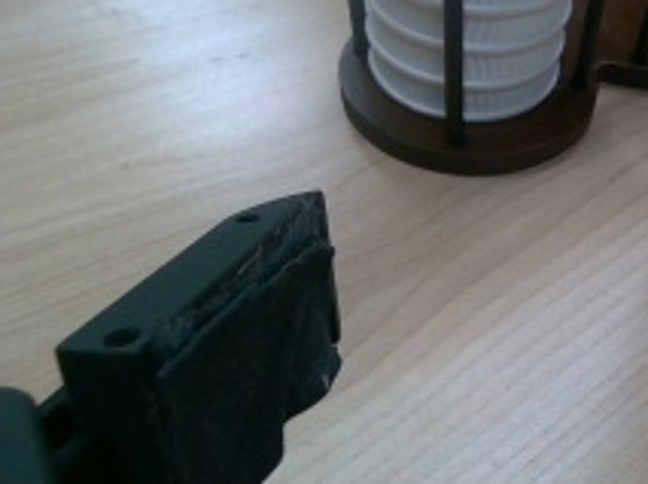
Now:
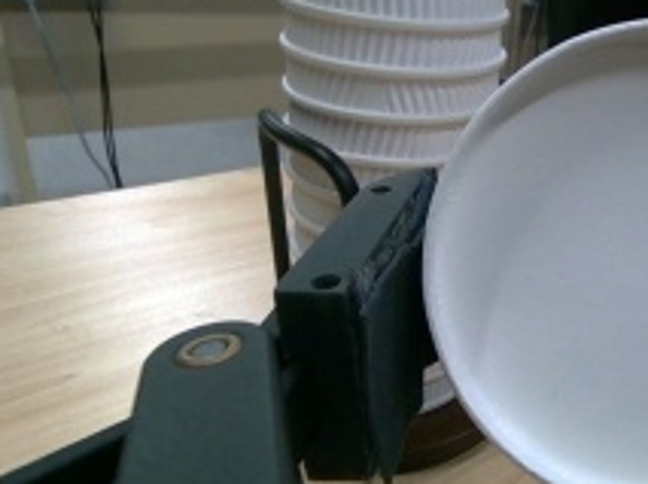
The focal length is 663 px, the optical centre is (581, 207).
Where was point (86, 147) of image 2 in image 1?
out of view
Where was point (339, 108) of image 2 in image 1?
out of view
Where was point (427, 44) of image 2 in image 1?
out of view
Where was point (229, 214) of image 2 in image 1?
out of view
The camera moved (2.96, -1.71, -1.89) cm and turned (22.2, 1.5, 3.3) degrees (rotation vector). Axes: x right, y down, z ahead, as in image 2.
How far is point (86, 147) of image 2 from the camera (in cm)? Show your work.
In image 1: out of view, so can't triangulate
Estimated depth ≈ 131.0 cm
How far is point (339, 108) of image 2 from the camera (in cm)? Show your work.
In image 1: out of view, so can't triangulate
Estimated depth ≈ 21.5 cm
